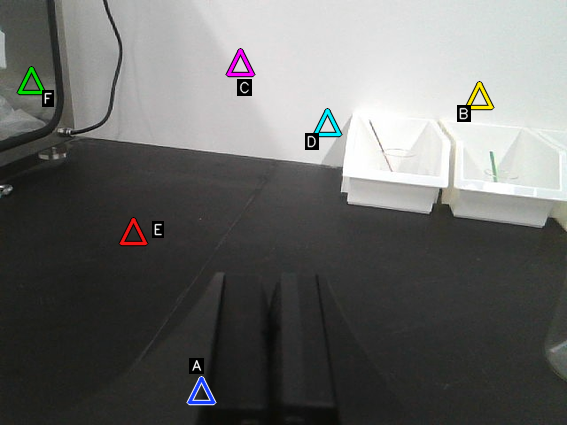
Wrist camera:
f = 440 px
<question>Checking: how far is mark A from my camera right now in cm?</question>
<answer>6.7 cm.</answer>
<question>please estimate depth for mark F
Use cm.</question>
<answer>74.9 cm.</answer>
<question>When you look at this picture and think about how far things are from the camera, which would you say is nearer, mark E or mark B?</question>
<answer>Mark E.</answer>
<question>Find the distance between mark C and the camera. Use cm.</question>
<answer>86.3 cm.</answer>
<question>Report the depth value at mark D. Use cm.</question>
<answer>87.0 cm.</answer>
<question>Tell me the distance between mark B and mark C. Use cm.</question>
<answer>45.4 cm.</answer>
